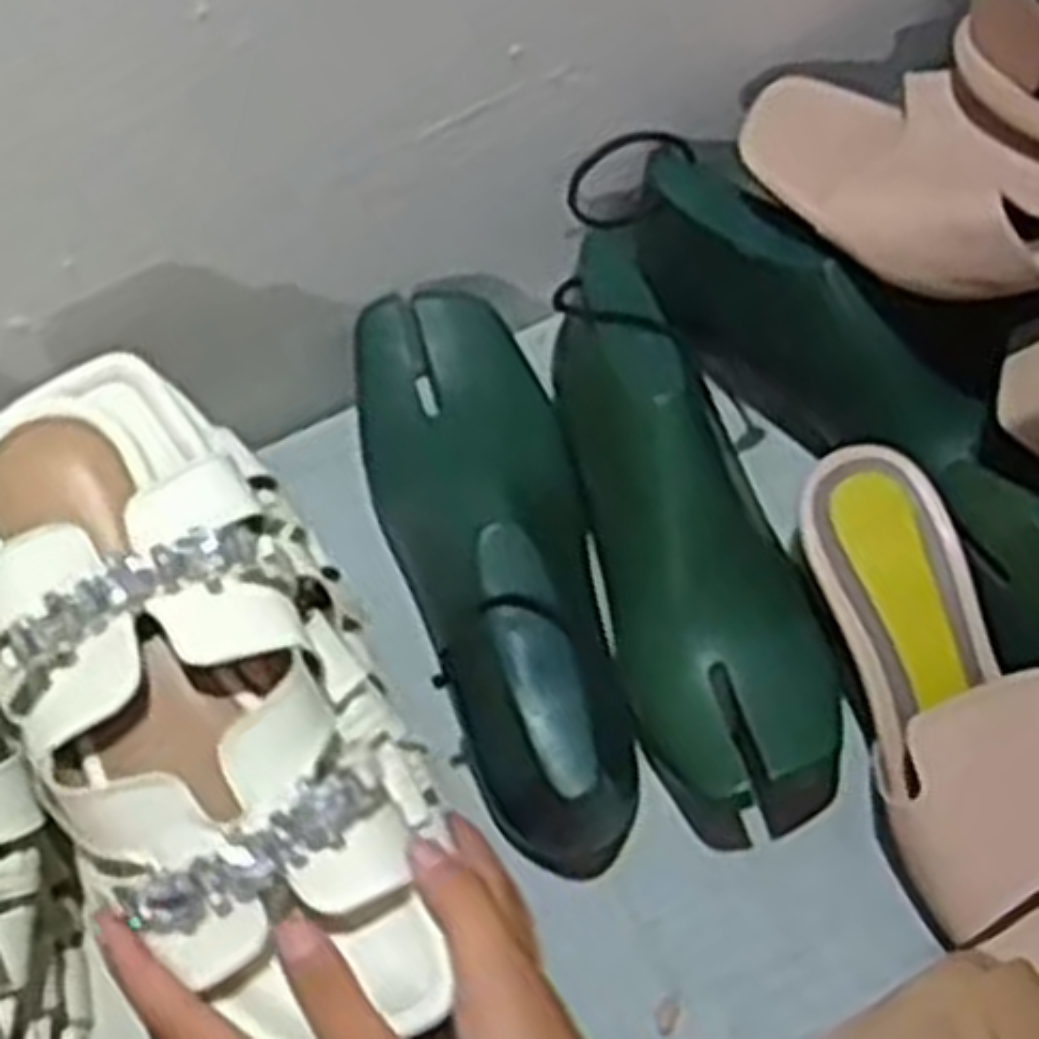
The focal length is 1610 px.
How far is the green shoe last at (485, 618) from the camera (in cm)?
64.0
